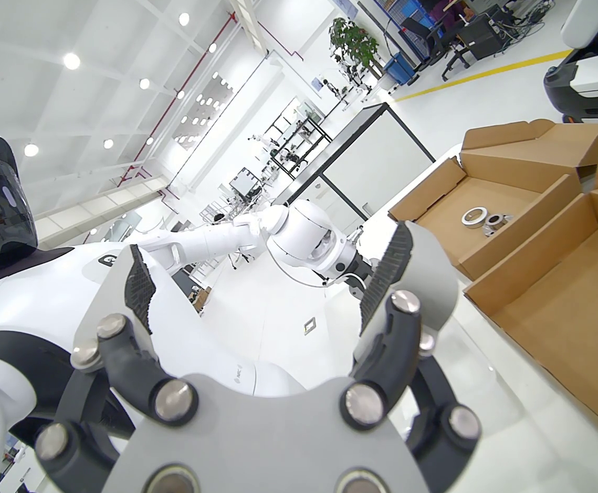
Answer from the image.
For this image, determine the depth of the point at (180, 174). Don't use digits.
=> Five hundred thirty-eight centimetres
For this image, determine the depth of the point at (264, 24). Don't use digits.
=> Four hundred eighty-seven centimetres
For this image, determine the depth of the point at (60, 54). Don't use digits.
=> Two hundred fifty-seven centimetres
